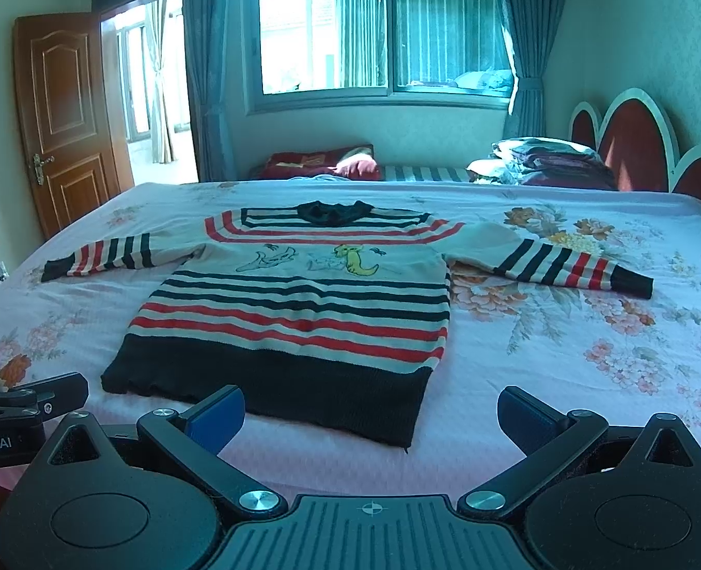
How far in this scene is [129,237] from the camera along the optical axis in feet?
2.401

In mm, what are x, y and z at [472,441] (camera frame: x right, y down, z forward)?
(109, 141, 317)

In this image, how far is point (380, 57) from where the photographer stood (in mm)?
2093

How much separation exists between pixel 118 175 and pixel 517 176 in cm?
271.5

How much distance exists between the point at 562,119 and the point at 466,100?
623 millimetres

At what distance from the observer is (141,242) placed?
0.723 metres

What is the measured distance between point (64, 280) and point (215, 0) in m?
2.014

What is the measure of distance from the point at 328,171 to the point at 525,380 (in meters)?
1.687

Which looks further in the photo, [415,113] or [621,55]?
[415,113]

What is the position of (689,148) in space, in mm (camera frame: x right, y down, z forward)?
(1338, -568, 1017)

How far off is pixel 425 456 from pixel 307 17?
2538 millimetres

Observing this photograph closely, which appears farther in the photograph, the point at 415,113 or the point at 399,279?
the point at 415,113

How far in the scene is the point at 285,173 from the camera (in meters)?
1.886

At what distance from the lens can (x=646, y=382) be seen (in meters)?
0.343

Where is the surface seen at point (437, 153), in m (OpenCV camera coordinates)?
(0.527, -0.814, 2.248)

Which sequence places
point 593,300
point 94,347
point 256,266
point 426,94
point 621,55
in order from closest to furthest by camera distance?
point 94,347
point 593,300
point 256,266
point 621,55
point 426,94

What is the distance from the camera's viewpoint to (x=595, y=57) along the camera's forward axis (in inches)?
63.59

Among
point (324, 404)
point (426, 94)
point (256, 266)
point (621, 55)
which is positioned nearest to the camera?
point (324, 404)

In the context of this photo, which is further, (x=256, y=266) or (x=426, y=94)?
(x=426, y=94)

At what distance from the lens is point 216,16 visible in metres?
1.780

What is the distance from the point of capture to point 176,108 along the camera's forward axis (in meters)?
3.657

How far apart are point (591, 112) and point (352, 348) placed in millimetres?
2116

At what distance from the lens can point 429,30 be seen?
1954 millimetres
